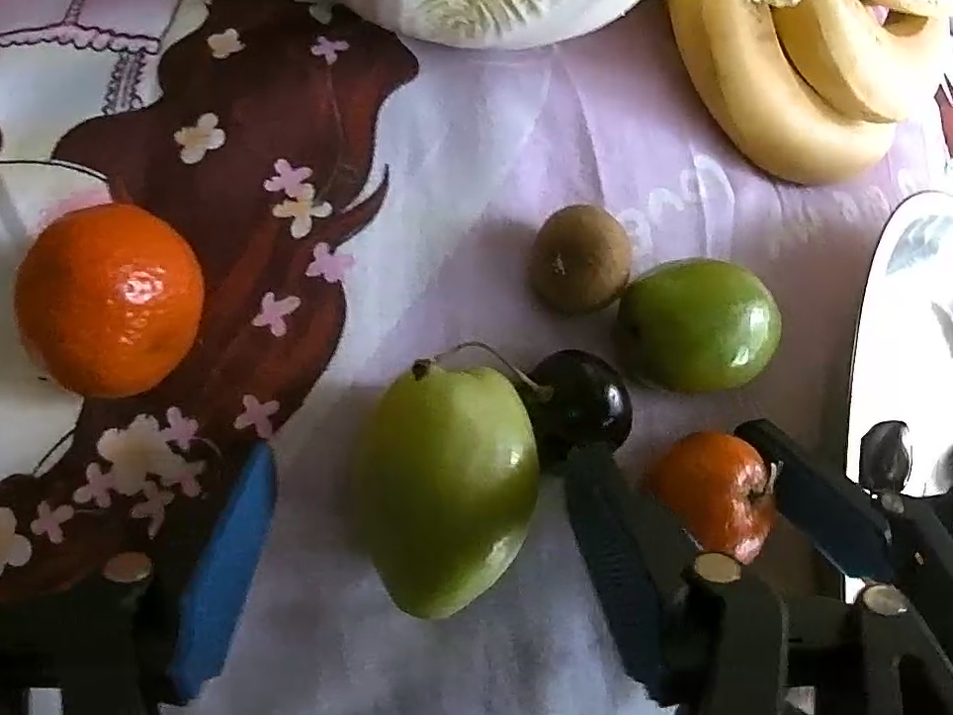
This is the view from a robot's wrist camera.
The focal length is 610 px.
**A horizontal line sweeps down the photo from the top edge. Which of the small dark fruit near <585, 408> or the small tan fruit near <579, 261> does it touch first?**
The small tan fruit.

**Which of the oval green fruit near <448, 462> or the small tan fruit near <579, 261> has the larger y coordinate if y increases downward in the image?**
The oval green fruit.

